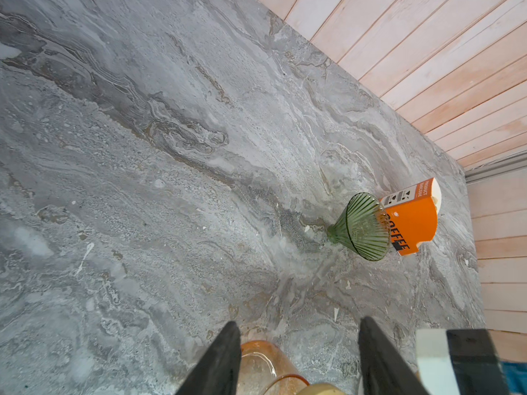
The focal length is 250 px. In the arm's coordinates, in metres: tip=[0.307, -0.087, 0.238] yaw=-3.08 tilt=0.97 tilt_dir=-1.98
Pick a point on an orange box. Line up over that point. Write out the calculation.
Orange box: pixel (412, 207)
Going straight down, the gripper lands at: (181, 306)
Error right in the image ≈ 0.348 m
Error up in the image ≈ 0.144 m
Image right, in the arm's axes = (cos(yaw), sin(yaw)) = (cos(-3.08), sin(-3.08)) = (-0.998, -0.062)
Image up, in the arm's axes = (-sin(yaw), cos(yaw)) = (0.062, -0.998)
Move = error right × image right + error up × image up = 0.348 × (-0.998, -0.062) + 0.144 × (0.062, -0.998) = (-0.338, -0.165) m
New position = tip + move = (0.307, -0.087) + (-0.338, -0.165) = (-0.031, -0.252) m
Length of the move = √((-0.338)² + (-0.165)²) = 0.376 m
Already lined up (within 0.02 m)? 0.376 ≥ 0.02, so no
